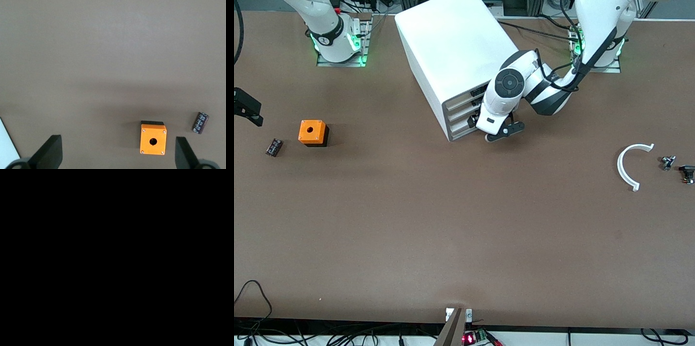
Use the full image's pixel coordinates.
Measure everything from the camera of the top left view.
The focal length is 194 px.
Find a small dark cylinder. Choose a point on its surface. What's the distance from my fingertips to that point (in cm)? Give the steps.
Where the fingertips would meet: pixel (120, 141), depth ≈ 16.4 cm
Small dark cylinder: pixel (200, 122), depth ≈ 58.9 cm
Forward = object depth - fingertip depth = 58.9 - 16.4 = 42.5 cm
Right of the fingertips ≈ 21.7 cm
Down from the fingertips ≈ 9.8 cm
Total distance = sqrt(forward^2 + right^2 + down^2) = sqrt(42.5^2 + 21.7^2 + 9.8^2) = 48.7 cm
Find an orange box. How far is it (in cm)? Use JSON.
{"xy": [153, 138], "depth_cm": 56.9}
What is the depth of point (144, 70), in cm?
59.5
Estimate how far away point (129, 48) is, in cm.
58.9
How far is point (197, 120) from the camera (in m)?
0.597
